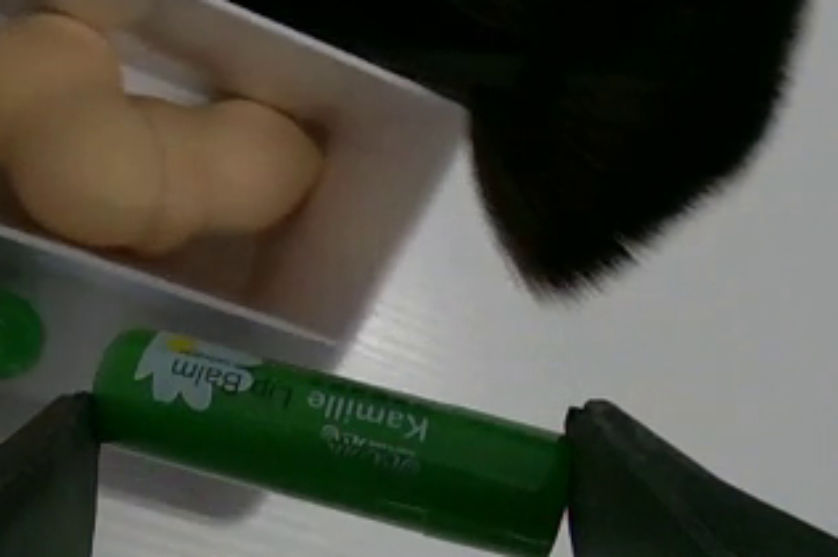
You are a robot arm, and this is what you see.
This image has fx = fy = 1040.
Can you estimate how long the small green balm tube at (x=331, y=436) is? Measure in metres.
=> around 0.065 metres
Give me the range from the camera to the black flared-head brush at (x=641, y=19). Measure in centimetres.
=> around 15.5 centimetres
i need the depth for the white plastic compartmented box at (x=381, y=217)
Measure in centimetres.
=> around 21.5 centimetres
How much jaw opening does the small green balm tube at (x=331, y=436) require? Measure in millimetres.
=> around 17 millimetres
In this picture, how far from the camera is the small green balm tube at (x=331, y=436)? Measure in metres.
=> around 0.138 metres
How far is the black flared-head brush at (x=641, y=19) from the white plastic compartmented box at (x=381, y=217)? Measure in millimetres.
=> around 76 millimetres
